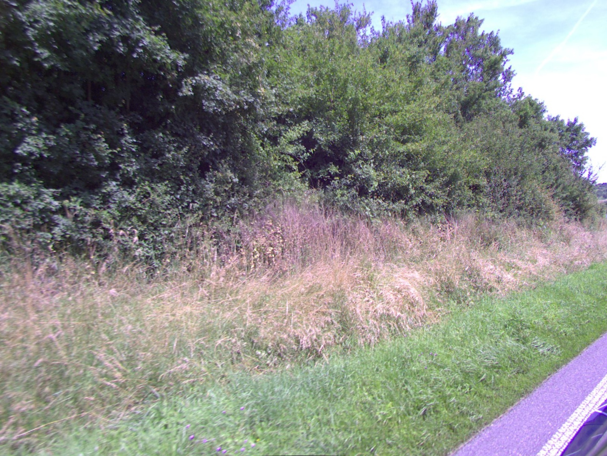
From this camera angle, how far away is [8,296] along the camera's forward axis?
4.75 m

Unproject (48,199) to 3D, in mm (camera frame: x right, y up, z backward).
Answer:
(-3588, 385, -5302)

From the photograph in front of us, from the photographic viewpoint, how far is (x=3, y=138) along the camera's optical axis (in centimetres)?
561

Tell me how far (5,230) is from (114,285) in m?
1.48

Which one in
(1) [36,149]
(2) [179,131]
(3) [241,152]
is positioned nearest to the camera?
(1) [36,149]

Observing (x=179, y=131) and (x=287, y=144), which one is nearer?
(x=179, y=131)

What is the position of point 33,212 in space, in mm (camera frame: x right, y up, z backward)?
(-3746, 205, -5240)

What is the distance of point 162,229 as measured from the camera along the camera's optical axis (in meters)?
6.26

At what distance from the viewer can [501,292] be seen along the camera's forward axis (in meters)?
8.13

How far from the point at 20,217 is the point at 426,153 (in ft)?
31.2

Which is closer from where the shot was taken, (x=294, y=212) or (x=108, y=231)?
(x=108, y=231)

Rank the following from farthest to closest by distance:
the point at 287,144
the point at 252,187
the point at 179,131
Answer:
the point at 287,144
the point at 252,187
the point at 179,131

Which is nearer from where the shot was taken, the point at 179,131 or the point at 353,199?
the point at 179,131

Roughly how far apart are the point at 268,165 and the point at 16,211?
468 centimetres

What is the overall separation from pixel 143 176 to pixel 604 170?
2778 centimetres

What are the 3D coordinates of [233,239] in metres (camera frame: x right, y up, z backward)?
(-1.33, -0.22, -7.19)

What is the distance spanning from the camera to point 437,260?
27.2ft

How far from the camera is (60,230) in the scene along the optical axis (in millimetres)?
5450

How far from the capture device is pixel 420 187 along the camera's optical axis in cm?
1255

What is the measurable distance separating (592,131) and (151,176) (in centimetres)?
5799

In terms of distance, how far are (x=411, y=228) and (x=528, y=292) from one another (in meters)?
3.96

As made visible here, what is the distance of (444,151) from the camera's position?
1234 centimetres

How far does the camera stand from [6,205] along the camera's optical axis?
4961mm
